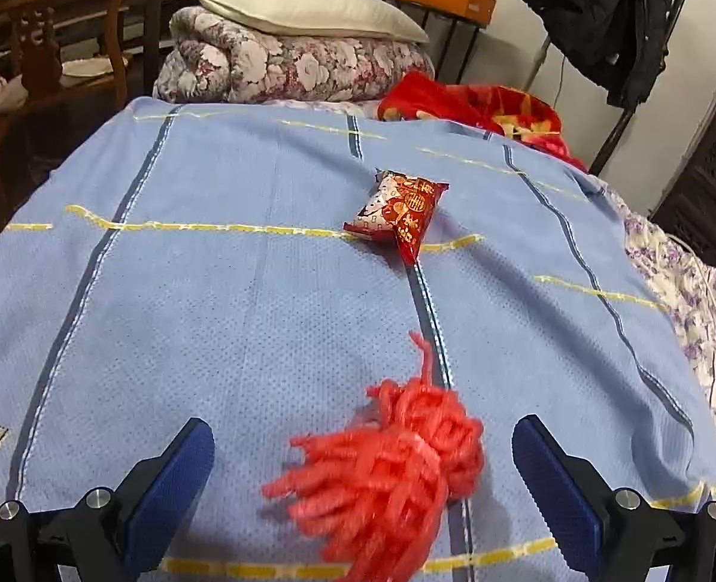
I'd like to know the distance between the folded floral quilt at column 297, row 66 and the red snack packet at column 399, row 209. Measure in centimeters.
About 77.2cm, straight-line.

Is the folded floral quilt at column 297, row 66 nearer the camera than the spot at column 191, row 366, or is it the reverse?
The spot at column 191, row 366, I think.

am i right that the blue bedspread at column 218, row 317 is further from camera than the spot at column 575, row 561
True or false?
true

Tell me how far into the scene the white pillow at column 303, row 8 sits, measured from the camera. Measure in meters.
Maybe 0.726m.

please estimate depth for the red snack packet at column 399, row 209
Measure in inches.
That's 7.3in.

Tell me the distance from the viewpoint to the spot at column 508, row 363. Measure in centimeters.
I'd say 15.8cm.

